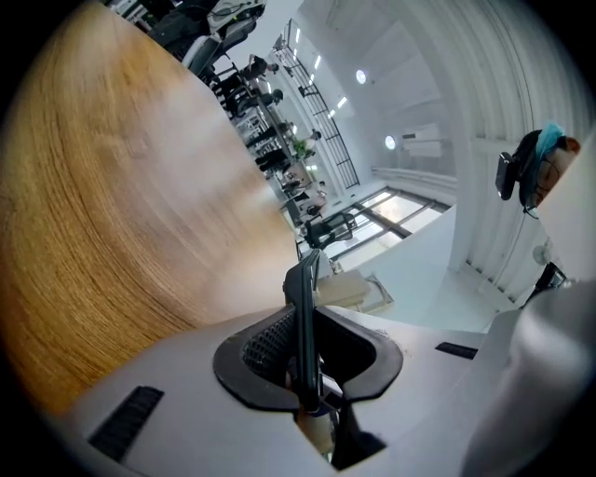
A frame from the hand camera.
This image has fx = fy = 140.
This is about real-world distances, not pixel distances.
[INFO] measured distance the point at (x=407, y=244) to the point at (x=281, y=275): 11.1 feet
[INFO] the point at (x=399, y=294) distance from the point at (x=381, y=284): 1.2 feet
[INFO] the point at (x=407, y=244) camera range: 8.9 feet
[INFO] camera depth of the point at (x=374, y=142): 16.5 feet
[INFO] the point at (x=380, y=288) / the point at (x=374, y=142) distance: 19.7 feet
